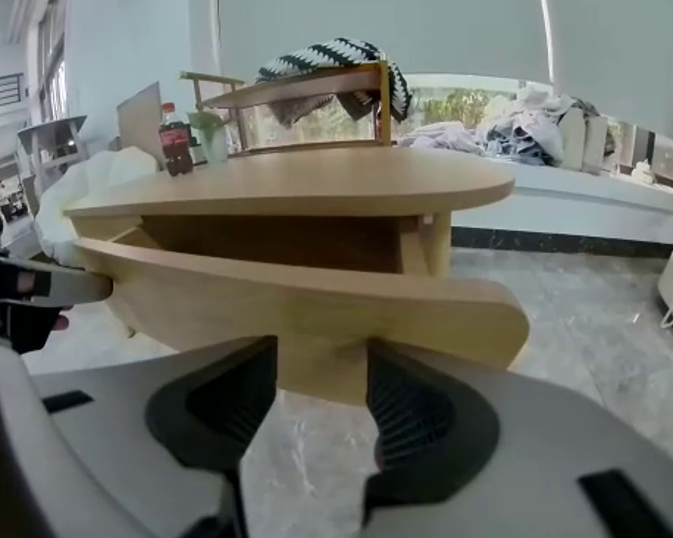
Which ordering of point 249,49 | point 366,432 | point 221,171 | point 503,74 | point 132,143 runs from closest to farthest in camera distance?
point 221,171 → point 366,432 → point 503,74 → point 249,49 → point 132,143

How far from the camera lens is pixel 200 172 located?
0.378 metres

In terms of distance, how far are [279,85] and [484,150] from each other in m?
0.823

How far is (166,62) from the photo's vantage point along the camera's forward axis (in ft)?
2.407

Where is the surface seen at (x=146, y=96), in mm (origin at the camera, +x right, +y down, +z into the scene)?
(-1232, -1065, 874)

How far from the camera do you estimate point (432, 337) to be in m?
0.096

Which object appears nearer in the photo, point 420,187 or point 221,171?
point 420,187

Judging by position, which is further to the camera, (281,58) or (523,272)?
(523,272)

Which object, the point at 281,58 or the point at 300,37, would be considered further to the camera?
the point at 300,37

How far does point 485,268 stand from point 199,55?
1.762 meters

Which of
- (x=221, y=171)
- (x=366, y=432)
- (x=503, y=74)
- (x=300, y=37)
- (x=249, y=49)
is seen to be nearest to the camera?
(x=221, y=171)

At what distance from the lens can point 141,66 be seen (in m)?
0.761

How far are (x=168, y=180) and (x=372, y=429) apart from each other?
25.20 inches

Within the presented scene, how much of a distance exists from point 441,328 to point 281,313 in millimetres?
72

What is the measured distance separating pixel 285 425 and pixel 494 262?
0.943m

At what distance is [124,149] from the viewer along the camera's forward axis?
1025 mm

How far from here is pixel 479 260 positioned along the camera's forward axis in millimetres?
862

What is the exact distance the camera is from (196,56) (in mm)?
724

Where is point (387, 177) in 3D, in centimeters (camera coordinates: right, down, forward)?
(4.9, -8.5, 19.5)

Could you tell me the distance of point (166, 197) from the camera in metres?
0.203

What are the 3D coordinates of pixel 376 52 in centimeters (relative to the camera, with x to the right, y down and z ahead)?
(12.1, -58.0, 43.1)

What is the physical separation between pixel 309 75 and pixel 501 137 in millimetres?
919

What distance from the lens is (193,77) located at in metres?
0.523
